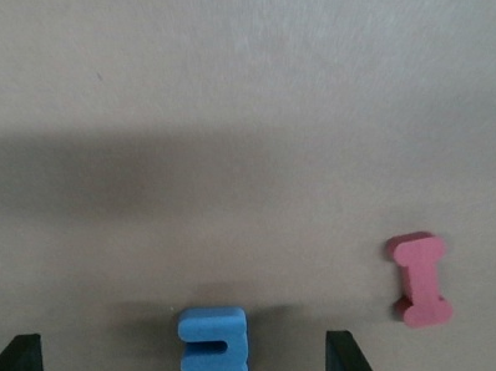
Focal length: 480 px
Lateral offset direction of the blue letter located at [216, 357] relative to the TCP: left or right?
Going by the photo, right.
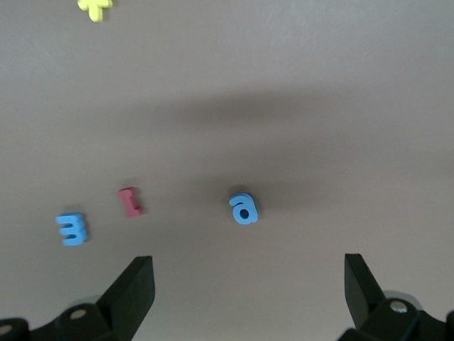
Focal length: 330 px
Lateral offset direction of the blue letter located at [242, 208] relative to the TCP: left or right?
Going by the photo, left.
